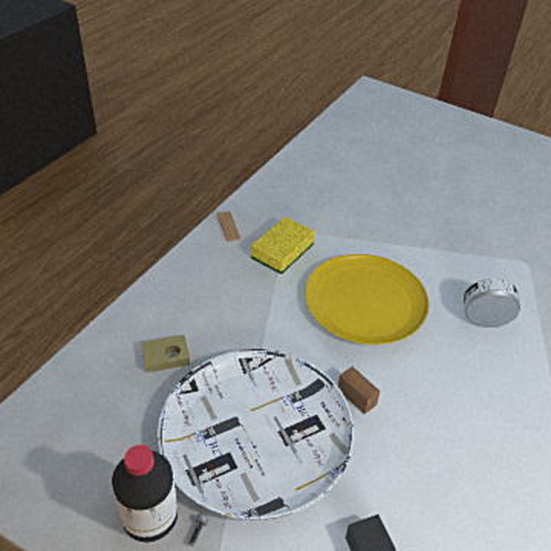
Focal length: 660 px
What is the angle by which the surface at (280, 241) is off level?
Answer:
0 deg.
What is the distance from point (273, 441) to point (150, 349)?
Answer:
23.1 centimetres.
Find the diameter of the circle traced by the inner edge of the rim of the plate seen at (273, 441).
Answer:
25.2 centimetres.
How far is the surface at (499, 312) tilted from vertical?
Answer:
0 deg.
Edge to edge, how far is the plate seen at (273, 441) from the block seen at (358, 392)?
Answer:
1.0 centimetres.
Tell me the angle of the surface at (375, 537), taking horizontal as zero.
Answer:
0 deg.
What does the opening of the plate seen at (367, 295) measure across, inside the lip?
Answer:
19.9 centimetres.
